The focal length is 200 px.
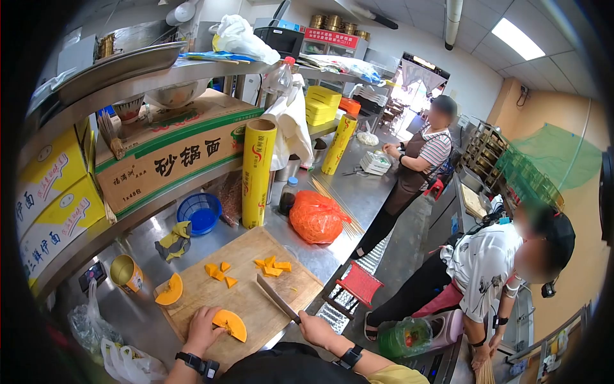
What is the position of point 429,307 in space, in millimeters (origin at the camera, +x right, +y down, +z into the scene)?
(561, 544, 729)

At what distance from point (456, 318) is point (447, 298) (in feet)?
1.807

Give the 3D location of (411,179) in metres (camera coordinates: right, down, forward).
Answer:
(0.763, -0.138, 1.423)

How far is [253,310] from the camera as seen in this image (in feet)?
1.614

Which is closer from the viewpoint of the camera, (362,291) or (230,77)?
(230,77)

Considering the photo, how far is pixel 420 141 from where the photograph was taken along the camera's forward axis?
132.2cm

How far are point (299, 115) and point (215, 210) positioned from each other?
1.544 ft

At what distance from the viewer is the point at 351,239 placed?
854 mm

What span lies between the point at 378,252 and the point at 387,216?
1.849 ft

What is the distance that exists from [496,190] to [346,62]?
3.076 metres

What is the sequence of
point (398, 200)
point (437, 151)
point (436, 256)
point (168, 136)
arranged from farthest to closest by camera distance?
point (398, 200) > point (437, 151) > point (436, 256) > point (168, 136)

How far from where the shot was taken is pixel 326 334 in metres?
0.388

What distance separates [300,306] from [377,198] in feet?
2.726

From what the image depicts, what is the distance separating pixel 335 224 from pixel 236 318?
49.8cm

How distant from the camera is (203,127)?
0.394m

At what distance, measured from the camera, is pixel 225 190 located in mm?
687

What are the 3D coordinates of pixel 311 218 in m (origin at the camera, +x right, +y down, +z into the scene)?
(-0.013, 0.083, 0.757)

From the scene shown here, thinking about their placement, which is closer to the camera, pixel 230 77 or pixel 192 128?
pixel 192 128

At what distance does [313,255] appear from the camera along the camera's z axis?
729 millimetres

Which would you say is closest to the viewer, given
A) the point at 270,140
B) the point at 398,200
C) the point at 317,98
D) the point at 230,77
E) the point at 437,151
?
the point at 270,140

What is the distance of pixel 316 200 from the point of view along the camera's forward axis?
0.814m

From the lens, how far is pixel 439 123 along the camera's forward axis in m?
1.166

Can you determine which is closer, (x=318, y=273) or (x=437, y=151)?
(x=318, y=273)
